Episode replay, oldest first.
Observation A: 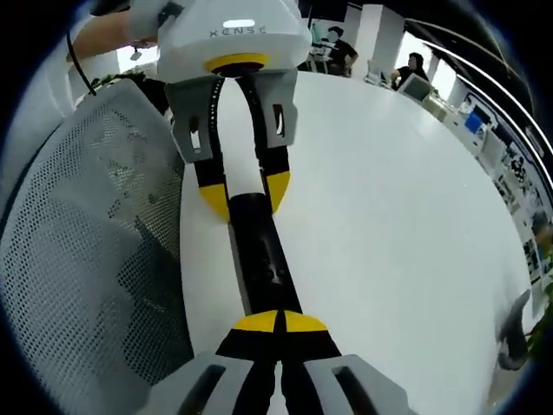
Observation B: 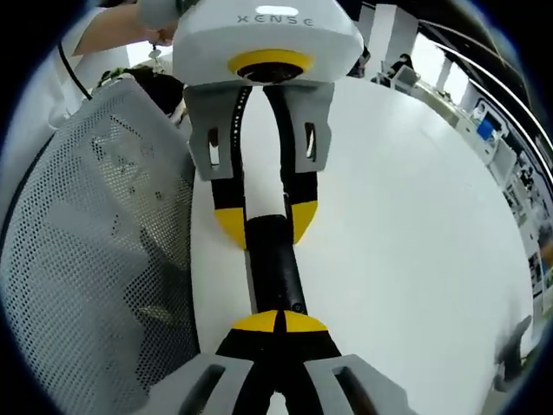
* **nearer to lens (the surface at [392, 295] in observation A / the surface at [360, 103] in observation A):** surface at [392, 295] in observation A
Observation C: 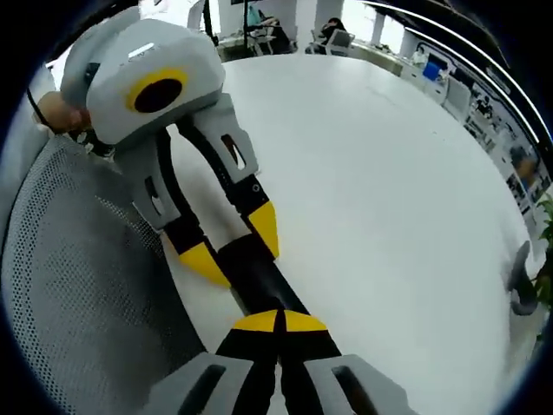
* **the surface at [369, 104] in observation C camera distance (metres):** 0.336
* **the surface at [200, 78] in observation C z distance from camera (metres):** 0.069
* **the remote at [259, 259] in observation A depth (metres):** 0.142
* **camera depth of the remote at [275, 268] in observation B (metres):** 0.142
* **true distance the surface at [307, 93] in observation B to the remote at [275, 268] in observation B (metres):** 0.129
